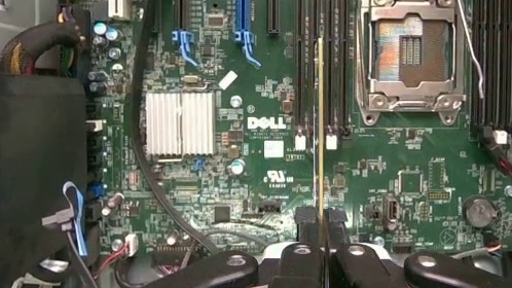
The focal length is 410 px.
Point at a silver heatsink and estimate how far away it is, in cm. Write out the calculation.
Pixel: (179, 117)
Edges: (147, 124), (214, 124)
Size in pixels = 214 - 147 = 67 px
Physical size ≈ 4.5 cm
Distance = focal length × physical size / size in pixels = 410 × 4.5 / 67 = 27.5 cm
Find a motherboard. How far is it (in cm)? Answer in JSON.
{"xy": [343, 36], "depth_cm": 27.9}
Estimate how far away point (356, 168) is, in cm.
28.5
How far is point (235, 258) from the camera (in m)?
0.102
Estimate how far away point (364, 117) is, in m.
0.283
